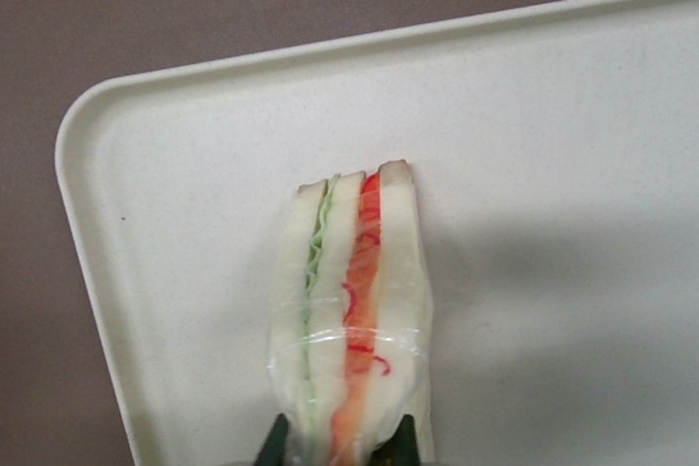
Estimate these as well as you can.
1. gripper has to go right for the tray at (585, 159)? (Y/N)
Y
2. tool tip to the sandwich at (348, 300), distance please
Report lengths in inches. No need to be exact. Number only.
2
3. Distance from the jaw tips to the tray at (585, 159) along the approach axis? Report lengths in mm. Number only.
49
